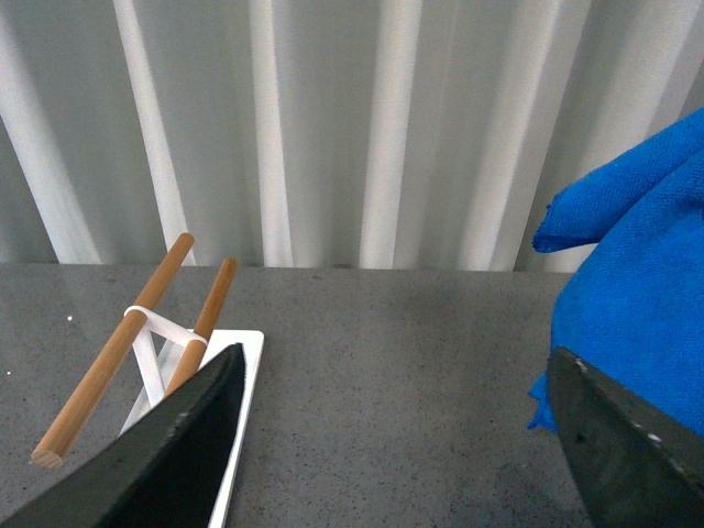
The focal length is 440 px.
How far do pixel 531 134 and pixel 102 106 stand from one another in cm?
55.4

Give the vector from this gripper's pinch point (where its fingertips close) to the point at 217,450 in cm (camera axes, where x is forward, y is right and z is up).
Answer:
(-1.7, -3.5, -1.4)

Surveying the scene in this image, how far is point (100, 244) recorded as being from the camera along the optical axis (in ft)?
2.08

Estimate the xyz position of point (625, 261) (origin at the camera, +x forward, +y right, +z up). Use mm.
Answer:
(225, 141, 5)

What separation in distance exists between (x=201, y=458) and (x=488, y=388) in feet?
1.42

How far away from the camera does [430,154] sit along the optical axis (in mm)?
591

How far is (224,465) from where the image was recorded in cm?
9.0

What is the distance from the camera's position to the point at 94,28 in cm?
51.0

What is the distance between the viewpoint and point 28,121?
0.52m

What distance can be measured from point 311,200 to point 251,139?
0.12 meters

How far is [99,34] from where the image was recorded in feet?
1.69

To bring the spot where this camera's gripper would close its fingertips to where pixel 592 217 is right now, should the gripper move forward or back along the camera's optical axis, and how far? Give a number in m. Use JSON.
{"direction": "forward", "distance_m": 0.142}

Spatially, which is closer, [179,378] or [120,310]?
[179,378]

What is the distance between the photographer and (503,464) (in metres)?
0.39

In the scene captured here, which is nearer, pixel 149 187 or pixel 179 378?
pixel 179 378

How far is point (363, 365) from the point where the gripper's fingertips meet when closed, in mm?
394

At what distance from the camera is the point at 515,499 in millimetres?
360

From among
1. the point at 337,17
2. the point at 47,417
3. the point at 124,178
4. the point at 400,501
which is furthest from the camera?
the point at 124,178

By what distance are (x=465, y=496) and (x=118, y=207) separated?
58.7 centimetres

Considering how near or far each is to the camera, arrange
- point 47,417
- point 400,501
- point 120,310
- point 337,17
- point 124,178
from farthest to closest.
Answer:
point 124,178 → point 120,310 → point 337,17 → point 47,417 → point 400,501

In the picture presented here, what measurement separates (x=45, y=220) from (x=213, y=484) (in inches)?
26.44

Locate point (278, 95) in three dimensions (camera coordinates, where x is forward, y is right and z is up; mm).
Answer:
(506, -85, 203)

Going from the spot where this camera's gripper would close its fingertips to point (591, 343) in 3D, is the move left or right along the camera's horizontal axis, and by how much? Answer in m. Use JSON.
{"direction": "right", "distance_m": 0.122}

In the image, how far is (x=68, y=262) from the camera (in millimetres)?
648

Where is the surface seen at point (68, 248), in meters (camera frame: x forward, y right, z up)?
(0.632, -0.411, 0.033)

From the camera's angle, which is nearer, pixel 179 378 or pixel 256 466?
pixel 179 378

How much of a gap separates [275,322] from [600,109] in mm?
504
